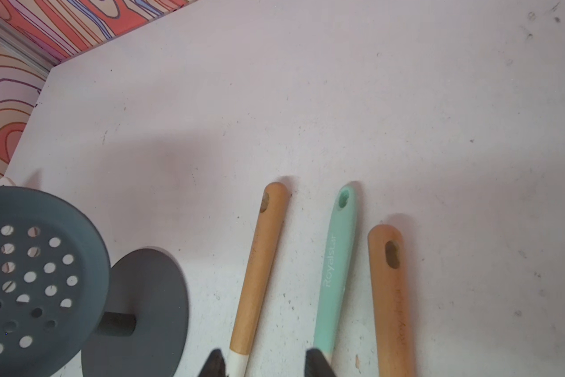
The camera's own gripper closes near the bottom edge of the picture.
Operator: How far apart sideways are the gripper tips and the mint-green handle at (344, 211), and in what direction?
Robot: 5.8 centimetres right
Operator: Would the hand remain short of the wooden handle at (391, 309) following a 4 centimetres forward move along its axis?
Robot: yes
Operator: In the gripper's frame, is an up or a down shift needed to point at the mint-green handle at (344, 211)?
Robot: down
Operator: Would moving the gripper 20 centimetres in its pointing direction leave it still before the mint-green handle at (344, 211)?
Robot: no
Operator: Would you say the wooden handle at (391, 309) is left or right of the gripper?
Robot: right
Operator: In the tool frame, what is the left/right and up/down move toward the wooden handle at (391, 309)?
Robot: 7.8 centimetres right, 5.4 centimetres down
